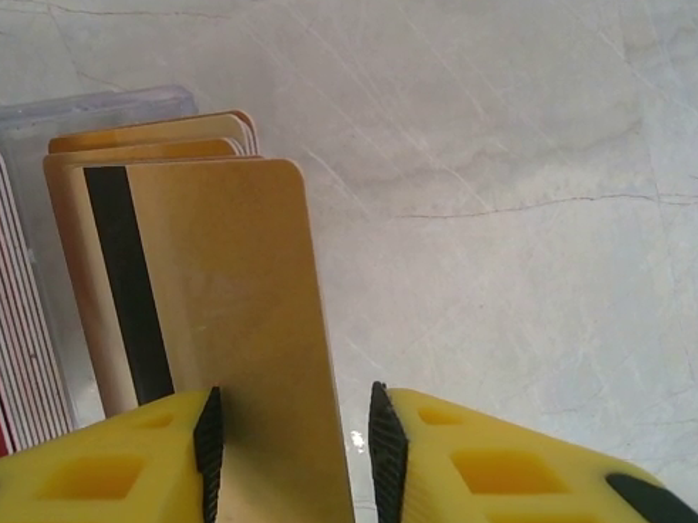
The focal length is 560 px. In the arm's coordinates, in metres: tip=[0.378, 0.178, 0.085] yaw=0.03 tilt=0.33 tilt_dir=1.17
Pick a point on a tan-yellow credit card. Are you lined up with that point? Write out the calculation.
Tan-yellow credit card: pixel (219, 242)
Where the gripper would land: (296, 418)
Error right in the image ~ -0.012 m
Error up in the image ~ 0.031 m
Image right, in the arm's axes = (cos(yaw), sin(yaw)) = (cos(0.03), sin(0.03)) = (1.000, 0.030)
Image up, in the arm's axes = (-sin(yaw), cos(yaw)) = (-0.030, 1.000)
Move = error right * image right + error up * image up = -0.012 * (1.000, 0.030) + 0.031 * (-0.030, 1.000) = (-0.013, 0.031) m
Target = tip + move = (0.378, 0.178) + (-0.013, 0.031) = (0.365, 0.209) m
Length of the move = sqrt((-0.013)**2 + 0.031**2) = 0.034 m
Lined up (within 0.02 m)? 0.034 >= 0.02, so no
